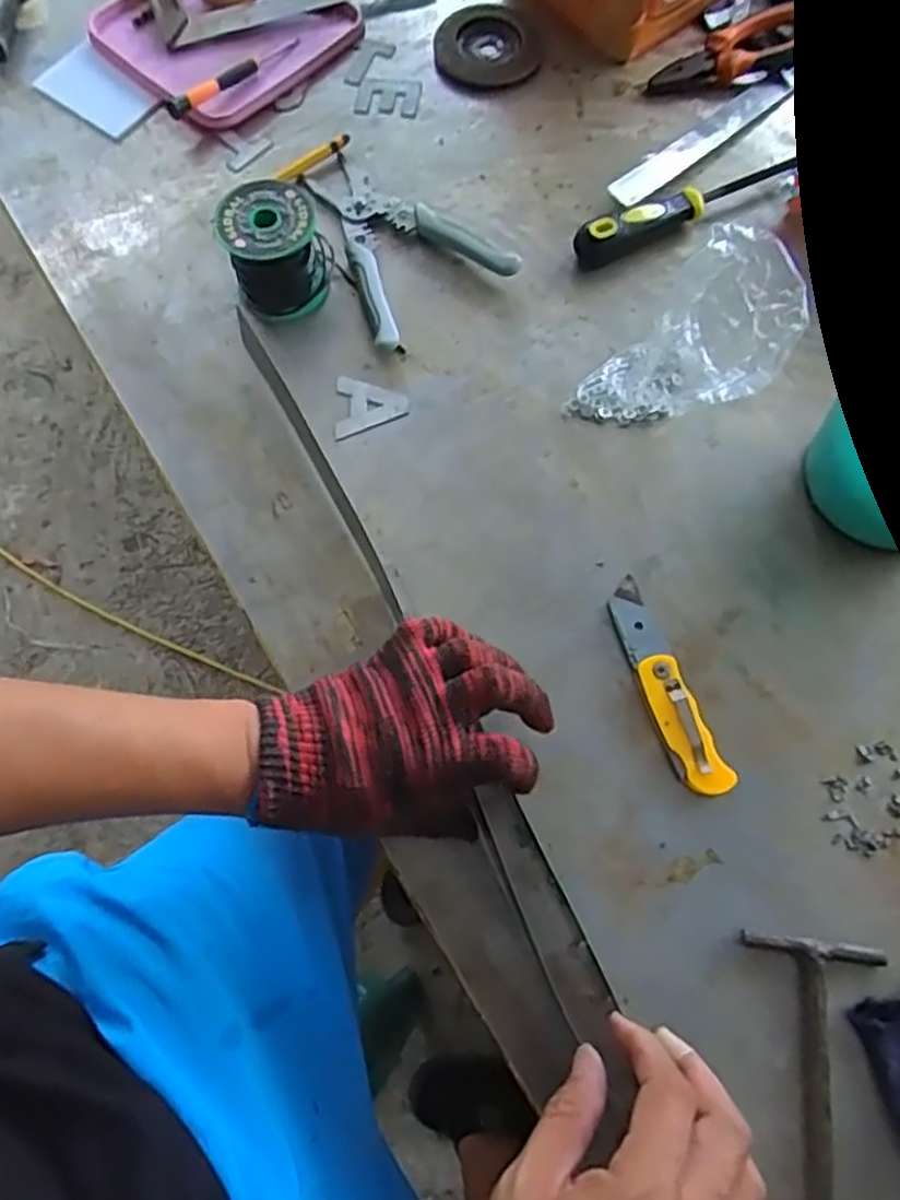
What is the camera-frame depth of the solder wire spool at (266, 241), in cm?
57.0
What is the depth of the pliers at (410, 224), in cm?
60.3
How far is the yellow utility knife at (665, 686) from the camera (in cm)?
48.4
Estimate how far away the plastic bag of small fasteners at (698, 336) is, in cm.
50.0
